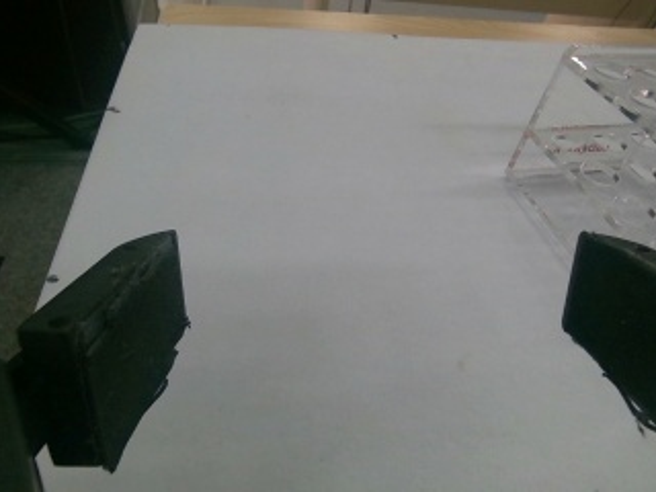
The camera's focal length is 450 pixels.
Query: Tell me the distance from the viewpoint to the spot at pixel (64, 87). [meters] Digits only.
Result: 1.193
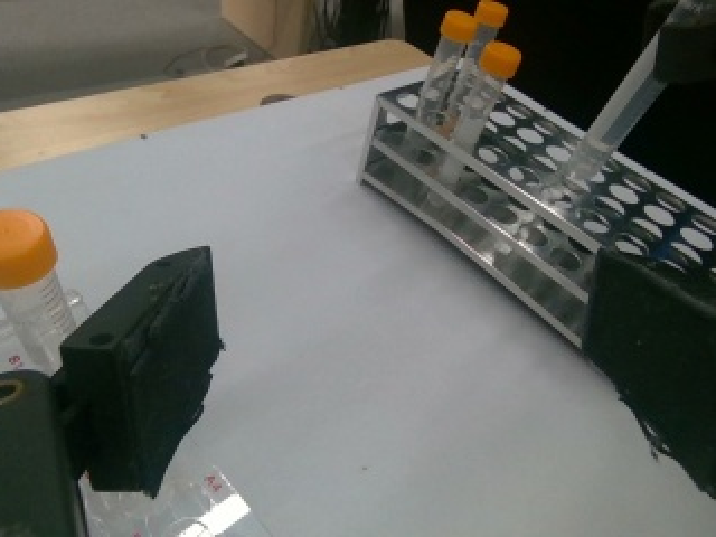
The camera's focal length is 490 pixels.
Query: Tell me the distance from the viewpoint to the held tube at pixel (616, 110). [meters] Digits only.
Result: 0.214
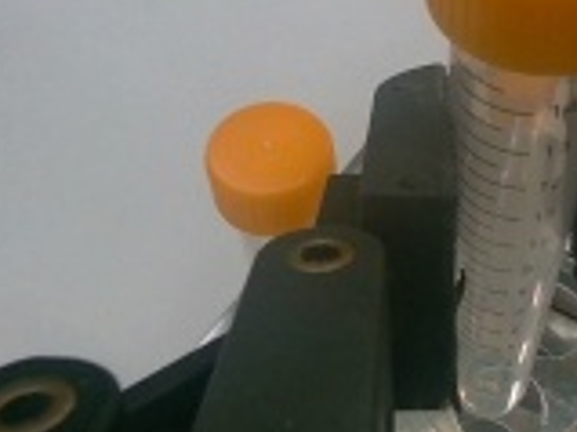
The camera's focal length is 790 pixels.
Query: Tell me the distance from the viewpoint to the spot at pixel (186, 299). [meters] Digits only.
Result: 0.269
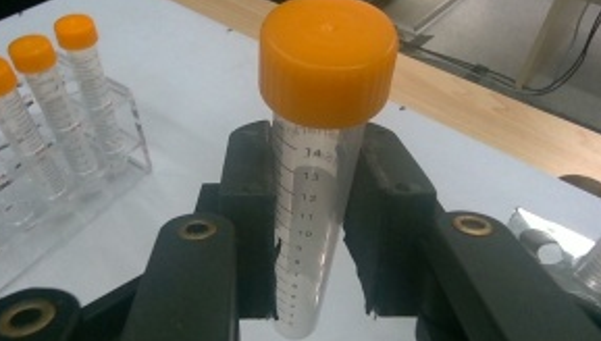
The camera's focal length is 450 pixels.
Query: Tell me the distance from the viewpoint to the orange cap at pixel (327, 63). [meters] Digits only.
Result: 0.056
